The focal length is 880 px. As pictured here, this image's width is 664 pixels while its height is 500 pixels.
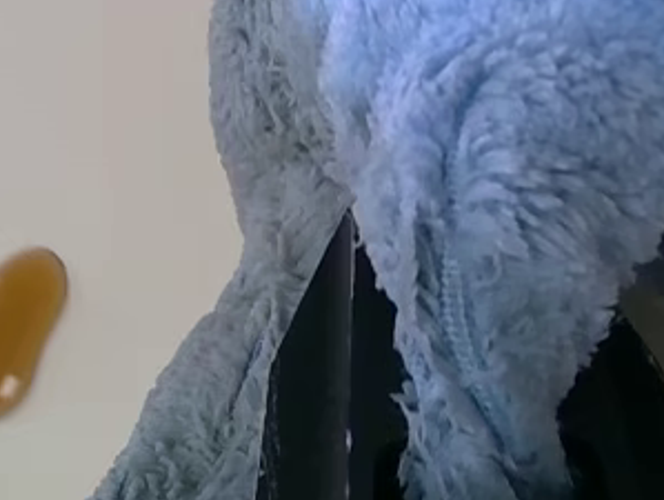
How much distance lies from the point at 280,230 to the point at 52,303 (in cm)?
8.4

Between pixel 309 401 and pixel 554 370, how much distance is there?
0.023 m

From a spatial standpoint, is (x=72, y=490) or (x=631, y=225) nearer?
(x=631, y=225)

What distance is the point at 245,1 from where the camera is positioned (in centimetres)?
11.3

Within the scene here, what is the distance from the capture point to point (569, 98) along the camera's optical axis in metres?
0.078

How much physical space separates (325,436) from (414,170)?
0.083 feet

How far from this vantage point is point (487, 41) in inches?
3.19

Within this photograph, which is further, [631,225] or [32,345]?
[32,345]

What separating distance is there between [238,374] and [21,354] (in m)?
0.090

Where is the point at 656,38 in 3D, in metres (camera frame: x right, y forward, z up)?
(0.030, 0.078, 0.019)

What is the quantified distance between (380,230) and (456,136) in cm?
1.1

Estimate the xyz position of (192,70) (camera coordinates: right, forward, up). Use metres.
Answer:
(-0.028, 0.176, 0.037)

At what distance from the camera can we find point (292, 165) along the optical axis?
4.44 inches

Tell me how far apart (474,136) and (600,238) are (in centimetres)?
1.5

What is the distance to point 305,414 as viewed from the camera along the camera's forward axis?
0.273 feet

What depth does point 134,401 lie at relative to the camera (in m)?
0.163

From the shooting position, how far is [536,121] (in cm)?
7.8

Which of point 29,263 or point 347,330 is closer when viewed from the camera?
point 347,330

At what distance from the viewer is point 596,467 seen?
7.9 cm

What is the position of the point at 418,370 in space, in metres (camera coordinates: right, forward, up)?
(0.008, 0.080, -0.011)

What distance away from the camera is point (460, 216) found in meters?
0.078
